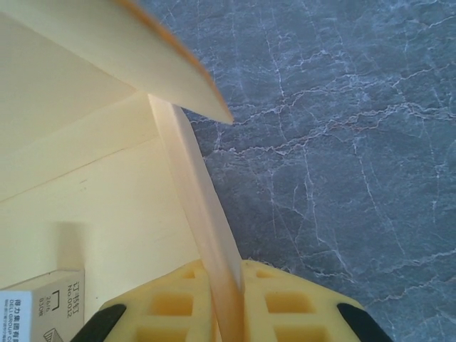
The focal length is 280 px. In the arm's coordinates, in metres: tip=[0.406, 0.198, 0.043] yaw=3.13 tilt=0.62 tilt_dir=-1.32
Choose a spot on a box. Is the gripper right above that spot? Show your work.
Box: at (41, 308)
Spot straight below the gripper: (231, 273)
Offset right in the image ≈ -0.072 m
Offset up in the image ≈ -0.016 m
Image right, in the arm's axes = (cos(yaw), sin(yaw)) = (cos(3.13), sin(3.13)) = (-1.000, 0.012)
Image up, in the arm's axes = (-sin(yaw), cos(yaw)) = (-0.012, -1.000)
Move = offset right × image right + offset up × image up = -0.072 × (-1.000, 0.012) + (-0.016) × (-0.012, -1.000) = (0.072, 0.015) m
Goal = tip + move = (0.406, 0.198) + (0.072, 0.015) = (0.478, 0.213) m
Distance to move = √(0.072² + 0.015²) = 0.074 m
Lined up (within 0.02 m)? 0.074 ≥ 0.02, so no
